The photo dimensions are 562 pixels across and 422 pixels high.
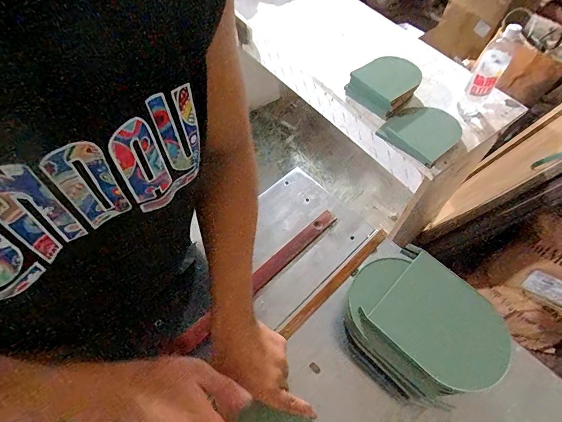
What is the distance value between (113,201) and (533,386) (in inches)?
25.29

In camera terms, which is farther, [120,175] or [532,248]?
[532,248]

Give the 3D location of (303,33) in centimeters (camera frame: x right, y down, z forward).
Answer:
(9.6, -73.6, 136.8)

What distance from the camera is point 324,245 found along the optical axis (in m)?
0.628

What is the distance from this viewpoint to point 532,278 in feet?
3.795

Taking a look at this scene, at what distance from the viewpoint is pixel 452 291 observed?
1.589 feet

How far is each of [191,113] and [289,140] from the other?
1.645 m

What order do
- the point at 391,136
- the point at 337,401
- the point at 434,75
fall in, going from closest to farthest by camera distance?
the point at 337,401 → the point at 391,136 → the point at 434,75

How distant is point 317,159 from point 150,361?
5.161 feet

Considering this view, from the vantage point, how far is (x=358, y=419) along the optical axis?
1.547 feet

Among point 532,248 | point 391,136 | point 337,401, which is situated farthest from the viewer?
point 532,248

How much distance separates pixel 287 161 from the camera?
194.2 centimetres

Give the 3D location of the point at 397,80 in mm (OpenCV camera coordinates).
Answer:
(317, -355, 882)

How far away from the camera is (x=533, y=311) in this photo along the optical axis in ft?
3.864

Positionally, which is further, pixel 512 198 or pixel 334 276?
pixel 512 198

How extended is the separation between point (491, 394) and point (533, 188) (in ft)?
2.861

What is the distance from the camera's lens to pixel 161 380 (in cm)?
38.8

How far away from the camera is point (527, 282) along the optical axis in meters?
1.178

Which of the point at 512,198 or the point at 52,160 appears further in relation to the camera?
the point at 512,198

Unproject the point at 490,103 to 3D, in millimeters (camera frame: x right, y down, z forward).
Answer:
(617, -313, 936)

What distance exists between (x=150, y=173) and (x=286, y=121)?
5.521ft

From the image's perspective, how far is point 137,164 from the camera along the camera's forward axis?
26.7cm

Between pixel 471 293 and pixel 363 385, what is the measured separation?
0.699 feet
